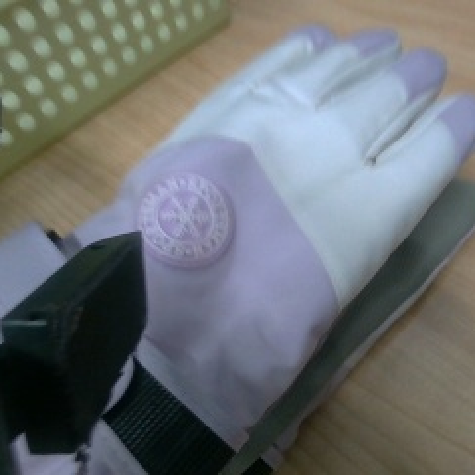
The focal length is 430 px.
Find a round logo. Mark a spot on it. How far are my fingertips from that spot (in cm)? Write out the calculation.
Where the fingertips would meet: at (306, 262), depth ≈ 11.2 cm
Round logo: at (185, 208), depth ≈ 12.7 cm
Ahead = object depth − fingertip depth = 12.7 − 11.2 = 1.5 cm
Right of the fingertips ≈ -3.5 cm
Down from the fingertips ≈ -1.5 cm
Total distance = √(ahead² + right² + down²) = √(1.5² + (-3.5)² + (-1.5)²) = 4.1 cm
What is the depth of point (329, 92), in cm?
15.1
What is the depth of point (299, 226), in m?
0.12
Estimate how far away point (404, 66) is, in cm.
16.9
